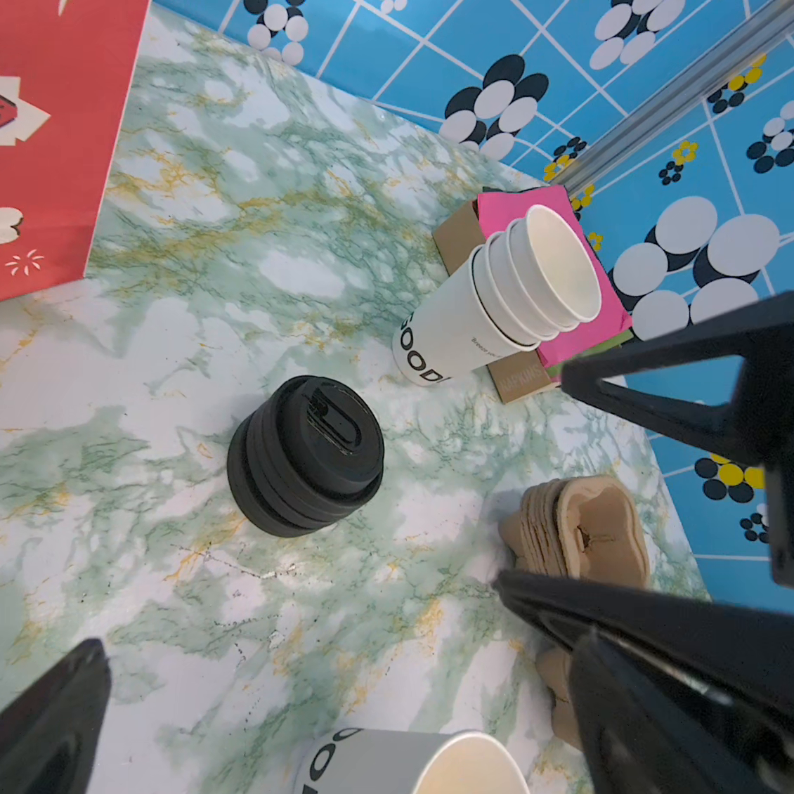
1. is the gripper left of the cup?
yes
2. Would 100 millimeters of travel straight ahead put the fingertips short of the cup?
no
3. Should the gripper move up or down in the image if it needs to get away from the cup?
up
